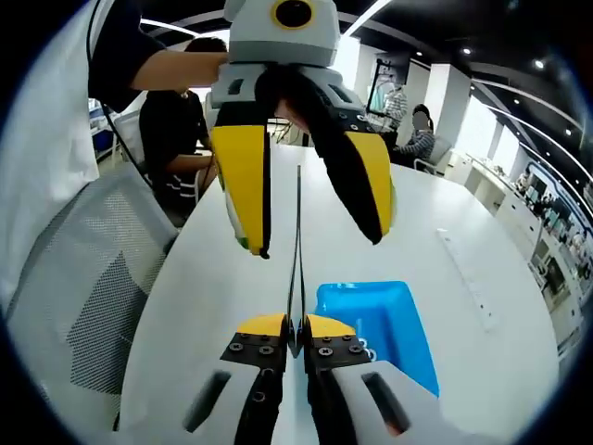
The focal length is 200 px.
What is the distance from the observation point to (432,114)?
279.9cm

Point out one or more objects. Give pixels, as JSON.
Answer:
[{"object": "tweezers", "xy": [297, 231]}]

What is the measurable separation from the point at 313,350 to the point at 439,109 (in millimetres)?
4393

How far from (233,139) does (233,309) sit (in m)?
0.215

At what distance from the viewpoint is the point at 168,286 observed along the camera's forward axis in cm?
22.4

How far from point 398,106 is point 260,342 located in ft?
8.338

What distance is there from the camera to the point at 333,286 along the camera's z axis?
0.682 ft

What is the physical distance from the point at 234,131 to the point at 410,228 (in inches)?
17.44

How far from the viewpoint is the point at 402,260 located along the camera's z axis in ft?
1.053

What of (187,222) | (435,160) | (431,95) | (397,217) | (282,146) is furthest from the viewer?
(431,95)

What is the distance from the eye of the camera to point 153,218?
0.854 ft

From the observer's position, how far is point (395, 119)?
1.754 m

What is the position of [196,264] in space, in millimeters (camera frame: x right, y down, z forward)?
(-153, 58, 264)

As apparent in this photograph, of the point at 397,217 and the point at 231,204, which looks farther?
the point at 397,217

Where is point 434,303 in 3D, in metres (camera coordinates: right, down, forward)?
(0.227, 0.129, 0.251)

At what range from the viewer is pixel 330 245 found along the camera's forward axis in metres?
0.333

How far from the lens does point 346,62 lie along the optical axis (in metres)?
2.874

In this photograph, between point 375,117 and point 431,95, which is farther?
point 431,95
